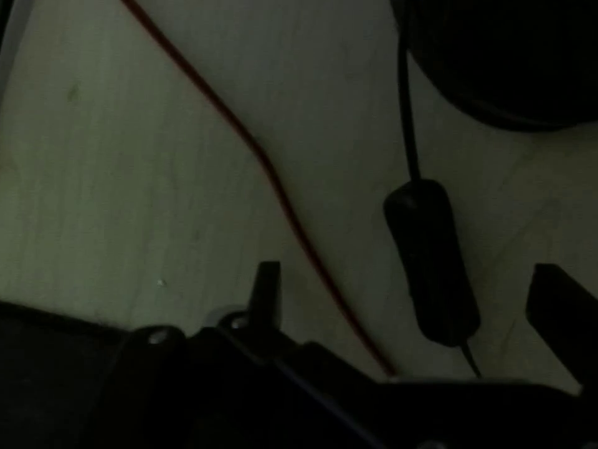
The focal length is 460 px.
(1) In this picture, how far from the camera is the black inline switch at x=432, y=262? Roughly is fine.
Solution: Approximately 15 cm
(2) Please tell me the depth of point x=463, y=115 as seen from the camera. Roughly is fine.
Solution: Approximately 16 cm
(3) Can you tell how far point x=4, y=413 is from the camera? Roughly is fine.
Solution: Approximately 16 cm
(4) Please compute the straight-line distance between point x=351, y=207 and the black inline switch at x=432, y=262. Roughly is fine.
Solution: Approximately 3 cm
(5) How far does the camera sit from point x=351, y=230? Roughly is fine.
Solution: Approximately 16 cm
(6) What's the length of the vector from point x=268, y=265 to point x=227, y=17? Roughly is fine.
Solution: Approximately 8 cm
